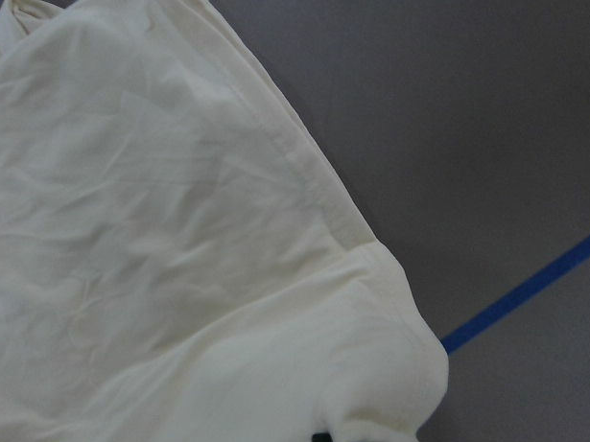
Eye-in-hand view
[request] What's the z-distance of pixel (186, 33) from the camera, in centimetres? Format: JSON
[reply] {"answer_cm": 30.5}
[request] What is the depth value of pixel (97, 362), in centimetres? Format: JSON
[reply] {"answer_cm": 30.6}
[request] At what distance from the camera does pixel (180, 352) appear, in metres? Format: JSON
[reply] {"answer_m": 0.289}
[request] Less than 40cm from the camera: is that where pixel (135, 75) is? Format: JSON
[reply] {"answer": true}
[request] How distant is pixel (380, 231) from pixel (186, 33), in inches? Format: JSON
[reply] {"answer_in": 7.4}
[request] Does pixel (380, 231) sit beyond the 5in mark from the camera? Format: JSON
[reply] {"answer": true}
